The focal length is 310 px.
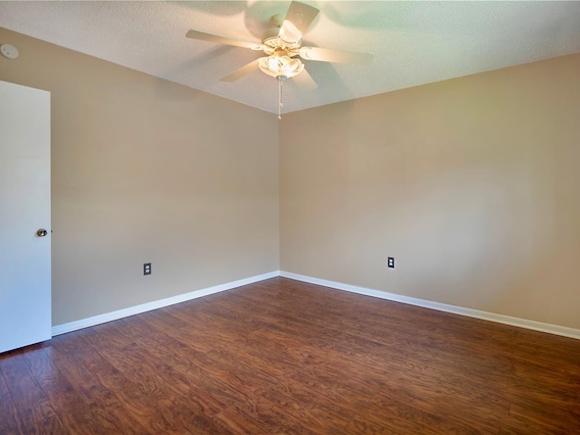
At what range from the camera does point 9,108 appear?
7.38 feet

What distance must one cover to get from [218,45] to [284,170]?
2.18 metres

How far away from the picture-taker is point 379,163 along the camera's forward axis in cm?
349

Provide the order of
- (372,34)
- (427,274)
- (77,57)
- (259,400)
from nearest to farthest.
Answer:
(259,400), (372,34), (77,57), (427,274)

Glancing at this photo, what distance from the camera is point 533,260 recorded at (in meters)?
2.56

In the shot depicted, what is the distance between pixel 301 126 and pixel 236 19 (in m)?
2.18

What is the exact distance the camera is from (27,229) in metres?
2.36

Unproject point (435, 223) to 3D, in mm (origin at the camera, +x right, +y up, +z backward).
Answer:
(1508, -57, -3096)

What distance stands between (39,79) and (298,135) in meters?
2.73

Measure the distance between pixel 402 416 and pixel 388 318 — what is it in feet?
4.52

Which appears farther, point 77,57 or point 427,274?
point 427,274

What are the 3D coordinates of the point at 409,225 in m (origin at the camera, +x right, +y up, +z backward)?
(1.31, -0.08, -3.27)

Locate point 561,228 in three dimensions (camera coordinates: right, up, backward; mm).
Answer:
(2250, -88, -2434)

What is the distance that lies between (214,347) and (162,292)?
1206 millimetres

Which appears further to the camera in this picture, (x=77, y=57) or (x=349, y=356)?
(x=77, y=57)

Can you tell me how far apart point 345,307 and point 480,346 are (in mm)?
1267

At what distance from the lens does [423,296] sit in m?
3.20

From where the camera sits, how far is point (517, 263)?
2639mm

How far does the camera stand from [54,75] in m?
2.56

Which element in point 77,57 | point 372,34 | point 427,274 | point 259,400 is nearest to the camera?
point 259,400

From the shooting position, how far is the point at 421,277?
3.21 metres

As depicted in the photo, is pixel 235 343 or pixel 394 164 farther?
pixel 394 164

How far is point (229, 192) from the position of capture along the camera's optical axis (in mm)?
3885
